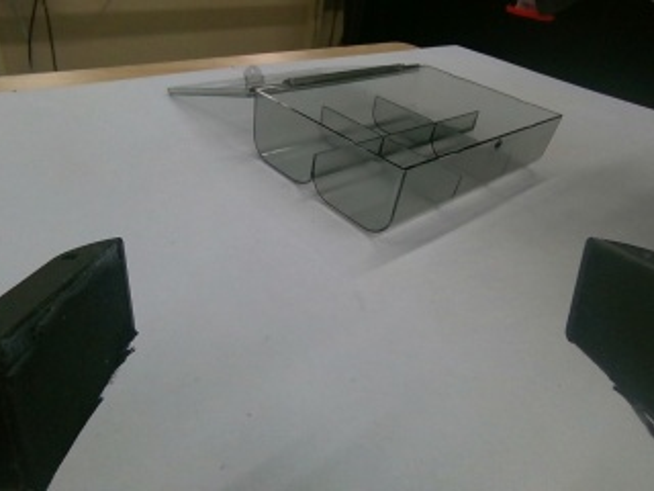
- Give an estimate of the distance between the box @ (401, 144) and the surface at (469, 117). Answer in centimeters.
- 8.3 cm
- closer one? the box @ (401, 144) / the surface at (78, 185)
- the surface at (78, 185)
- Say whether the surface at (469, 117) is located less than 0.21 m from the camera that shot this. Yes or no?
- no
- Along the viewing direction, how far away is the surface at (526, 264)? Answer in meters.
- 0.246 m
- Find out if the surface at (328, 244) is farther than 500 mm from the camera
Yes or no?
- no
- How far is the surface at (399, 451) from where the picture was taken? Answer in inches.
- 5.8 in
